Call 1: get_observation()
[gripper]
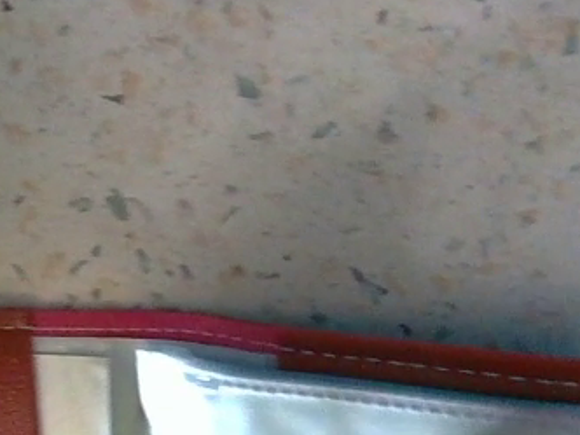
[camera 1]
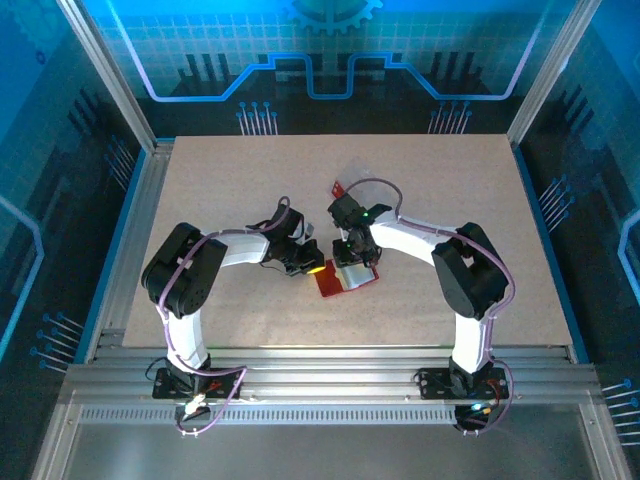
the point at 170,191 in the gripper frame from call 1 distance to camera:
105 mm
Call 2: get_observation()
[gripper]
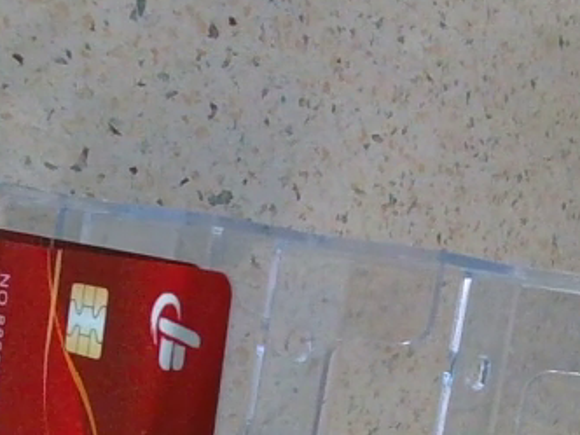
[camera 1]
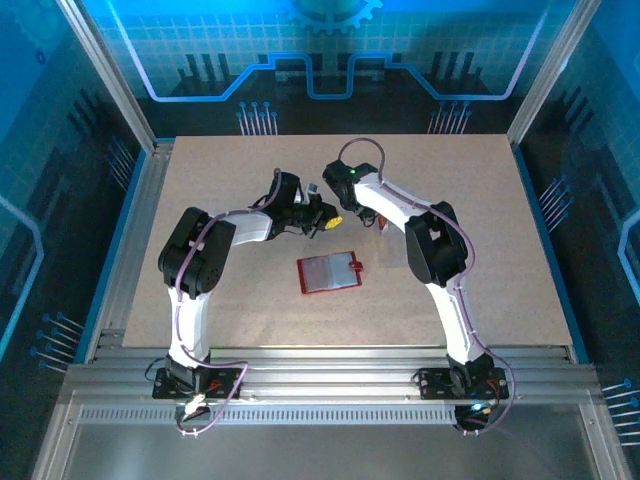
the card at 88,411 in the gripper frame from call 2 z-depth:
97 mm
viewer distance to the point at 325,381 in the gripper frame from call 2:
200 mm
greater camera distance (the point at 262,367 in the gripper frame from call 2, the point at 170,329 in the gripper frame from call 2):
the point at 262,367 in the gripper frame from call 2
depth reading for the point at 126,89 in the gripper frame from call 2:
147 mm
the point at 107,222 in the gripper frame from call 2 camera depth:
144 mm
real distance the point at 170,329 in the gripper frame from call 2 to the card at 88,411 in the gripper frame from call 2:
20 mm
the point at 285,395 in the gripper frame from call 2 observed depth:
187 mm
